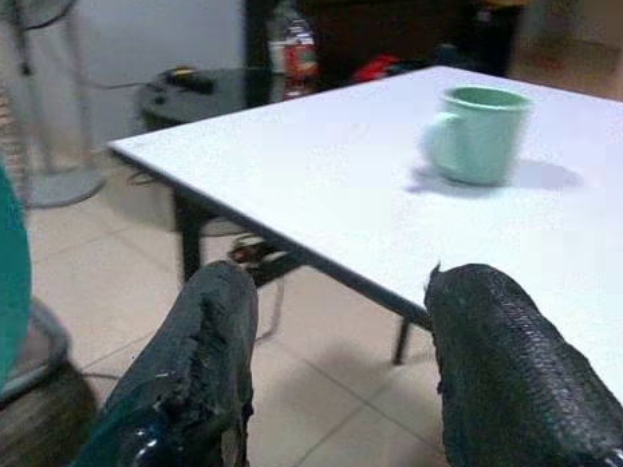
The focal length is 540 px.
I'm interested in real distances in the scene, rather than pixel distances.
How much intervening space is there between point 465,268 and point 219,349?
4.4cm

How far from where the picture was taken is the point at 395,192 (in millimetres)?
507

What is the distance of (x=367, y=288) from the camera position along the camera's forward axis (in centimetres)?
37.4

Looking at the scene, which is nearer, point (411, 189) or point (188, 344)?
point (188, 344)

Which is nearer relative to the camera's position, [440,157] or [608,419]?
[608,419]

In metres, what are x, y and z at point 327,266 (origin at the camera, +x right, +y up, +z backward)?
(0.012, -0.025, -0.398)

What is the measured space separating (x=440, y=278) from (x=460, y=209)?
0.404m

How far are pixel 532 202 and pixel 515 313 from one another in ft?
1.509

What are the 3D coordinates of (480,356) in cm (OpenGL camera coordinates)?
(2.4, -1.8, -7.8)

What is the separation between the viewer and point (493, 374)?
7.5 centimetres

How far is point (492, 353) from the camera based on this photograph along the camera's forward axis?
2.81 inches

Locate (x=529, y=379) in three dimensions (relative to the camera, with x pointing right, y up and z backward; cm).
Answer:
(2.6, -1.7, -6.3)

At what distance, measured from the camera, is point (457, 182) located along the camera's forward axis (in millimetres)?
527

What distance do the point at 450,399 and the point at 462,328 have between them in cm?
1.4

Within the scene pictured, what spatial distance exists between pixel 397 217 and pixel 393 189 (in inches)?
2.32

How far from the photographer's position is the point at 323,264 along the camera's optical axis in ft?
1.313

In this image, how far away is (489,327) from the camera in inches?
2.80

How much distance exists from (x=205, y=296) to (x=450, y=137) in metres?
0.458

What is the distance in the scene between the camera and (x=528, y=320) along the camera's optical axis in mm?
68

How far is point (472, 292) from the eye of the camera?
0.079m

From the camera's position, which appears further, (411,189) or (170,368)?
(411,189)
